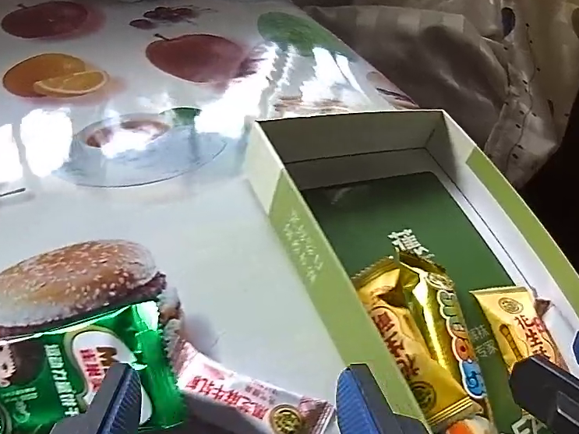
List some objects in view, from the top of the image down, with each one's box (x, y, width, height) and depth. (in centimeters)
1. orange fruit: [2, 52, 86, 45], 30.9 cm
2. orange fruit: [34, 69, 75, 29], 31.8 cm
3. yellow snack packet: [398, 252, 91, 164], 21.4 cm
4. yellow snack packet: [353, 258, 128, 174], 18.0 cm
5. yellow snack packet: [472, 286, 94, 86], 22.3 cm

